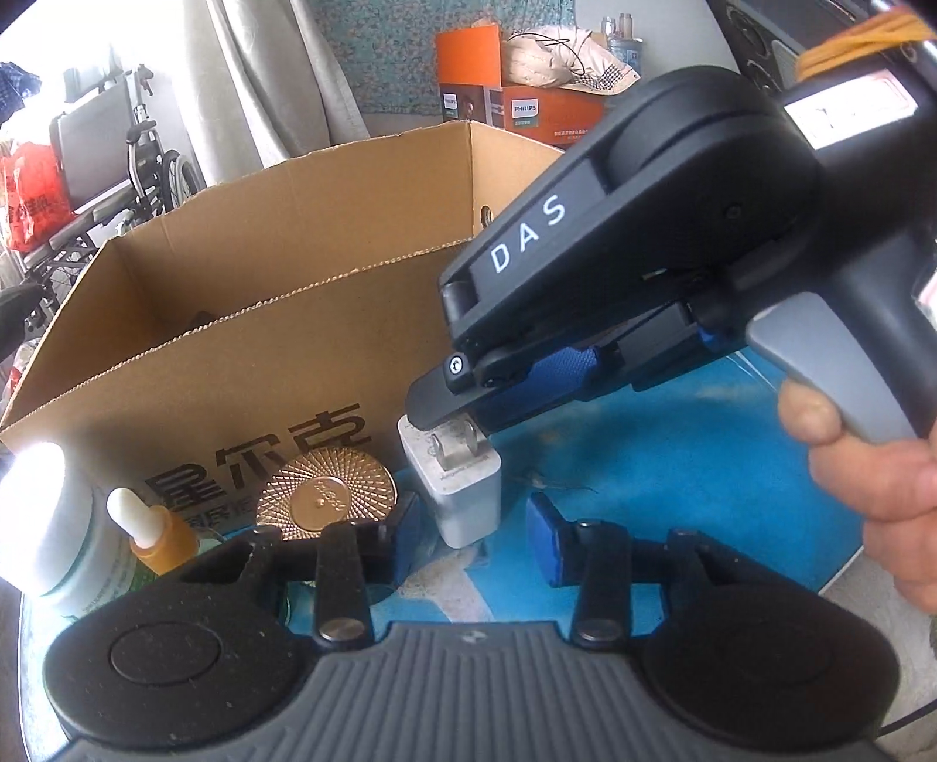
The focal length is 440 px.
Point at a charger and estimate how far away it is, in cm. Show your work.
Pixel: (463, 499)
Opposite edges: (423, 486), (498, 453)
Size in the image = √((498 − 423)² + (486 − 453)²) = 82 px
True size ≈ 3.1 cm
Distance = focal length × true size ÷ size in the image = 440 × 3.1 ÷ 82 = 16.6 cm
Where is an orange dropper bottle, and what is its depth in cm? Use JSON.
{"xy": [158, 534], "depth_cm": 10.5}
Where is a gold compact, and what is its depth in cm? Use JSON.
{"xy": [325, 493], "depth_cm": 15.9}
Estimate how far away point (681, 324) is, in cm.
13.5
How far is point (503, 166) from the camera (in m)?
0.29
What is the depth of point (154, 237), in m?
0.26
